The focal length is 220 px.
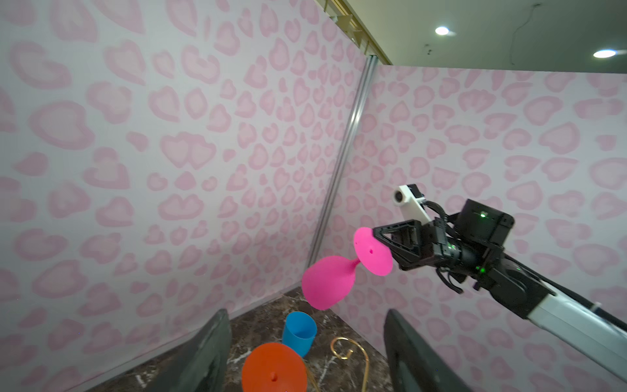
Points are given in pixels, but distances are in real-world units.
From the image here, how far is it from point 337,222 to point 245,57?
680 mm

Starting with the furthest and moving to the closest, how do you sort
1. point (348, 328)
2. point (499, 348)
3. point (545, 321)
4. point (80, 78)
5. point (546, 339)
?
point (348, 328) → point (499, 348) → point (546, 339) → point (80, 78) → point (545, 321)

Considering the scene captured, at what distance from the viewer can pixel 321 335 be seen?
77.2 cm

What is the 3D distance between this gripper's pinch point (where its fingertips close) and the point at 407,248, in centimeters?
31.5

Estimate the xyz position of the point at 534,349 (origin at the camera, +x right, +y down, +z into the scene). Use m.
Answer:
(0.626, 0.389, 0.598)

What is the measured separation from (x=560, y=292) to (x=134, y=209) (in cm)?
76.3

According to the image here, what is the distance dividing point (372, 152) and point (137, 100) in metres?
0.747

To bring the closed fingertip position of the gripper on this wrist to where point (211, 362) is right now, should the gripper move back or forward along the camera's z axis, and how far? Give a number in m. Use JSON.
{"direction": "back", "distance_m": 0.018}

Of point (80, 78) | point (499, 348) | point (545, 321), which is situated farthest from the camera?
point (499, 348)

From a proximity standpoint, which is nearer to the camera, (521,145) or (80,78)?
(80,78)

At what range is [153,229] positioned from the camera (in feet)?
1.630

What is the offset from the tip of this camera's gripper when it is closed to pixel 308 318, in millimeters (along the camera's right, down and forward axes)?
(11, 264, 510)

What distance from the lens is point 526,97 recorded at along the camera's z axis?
609 mm

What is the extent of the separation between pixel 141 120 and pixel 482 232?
0.641m

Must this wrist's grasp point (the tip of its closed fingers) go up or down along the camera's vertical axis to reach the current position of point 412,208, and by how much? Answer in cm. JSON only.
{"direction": "up", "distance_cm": 3.0}

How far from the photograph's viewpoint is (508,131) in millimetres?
633

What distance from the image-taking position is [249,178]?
2.129 ft

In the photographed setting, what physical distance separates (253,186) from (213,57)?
32.0 centimetres

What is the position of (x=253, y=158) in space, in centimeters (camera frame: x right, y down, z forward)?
(-15.1, -10.2, 63.7)

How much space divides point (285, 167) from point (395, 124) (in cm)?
44.2

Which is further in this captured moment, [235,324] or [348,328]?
[348,328]

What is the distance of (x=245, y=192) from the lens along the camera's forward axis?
2.147 ft

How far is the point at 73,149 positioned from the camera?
14.40 inches

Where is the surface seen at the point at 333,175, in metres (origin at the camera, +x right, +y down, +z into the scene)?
(0.124, -0.084, 0.949)

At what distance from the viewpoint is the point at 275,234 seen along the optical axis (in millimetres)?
810

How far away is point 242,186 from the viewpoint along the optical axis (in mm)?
638
